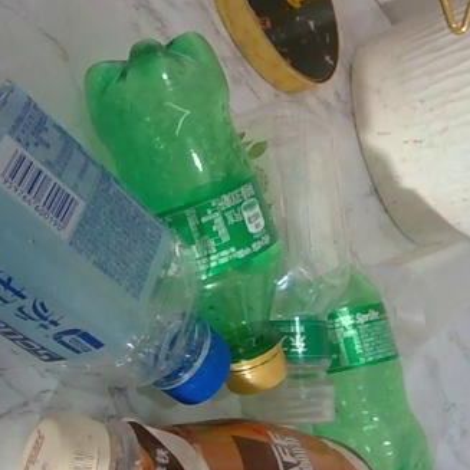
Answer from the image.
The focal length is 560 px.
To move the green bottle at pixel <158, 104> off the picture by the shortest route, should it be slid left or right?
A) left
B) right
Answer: A
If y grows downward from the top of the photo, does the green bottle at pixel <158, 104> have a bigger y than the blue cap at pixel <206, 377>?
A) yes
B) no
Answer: B
